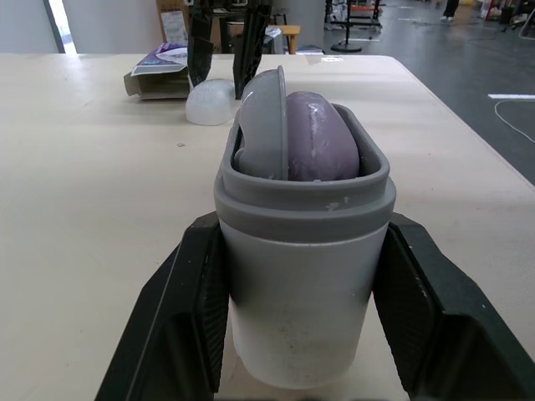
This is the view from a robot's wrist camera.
Sweeping the purple soap closer to the lid: fingers go on which side of the purple soap, right or left, in the camera view?
=> right
If a flash went off at the camera, which object would its light reach last, the pack or the purple soap?
=> the pack
Going sideways from the left border of the picture to the purple soap, would the path cross the lid's horizontal position?
=> yes
If a torch held at the camera lights two identical objects, which ends up lit more strongly, the lid or the purple soap?
=> the purple soap
Pulling the pack to centre it in the picture: is the leading edge its right or left side?
=> right
